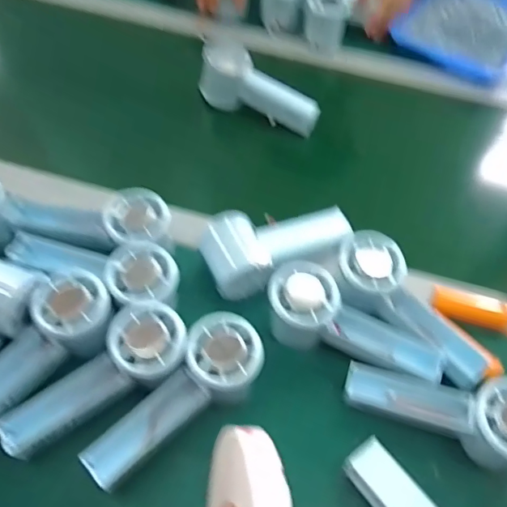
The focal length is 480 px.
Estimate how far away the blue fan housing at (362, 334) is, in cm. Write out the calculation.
Edges: (269, 316), (441, 359)
True size ≈ 15.2 cm
Size in pixels = sqrt((441 - 269)^2 + (359 - 316)^2) = 177 px
Distance from the camera = focal length * true size / size in pixels = 480 * 15.2 / 177 = 41.2 cm
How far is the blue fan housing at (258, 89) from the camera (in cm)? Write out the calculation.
Edges: (200, 73), (320, 112)
True size ≈ 15.5 cm
Size in pixels = sqrt((320 - 200)^2 + (112 - 73)^2) = 126 px
Distance from the camera = focal length * true size / size in pixels = 480 * 15.5 / 126 = 59.0 cm
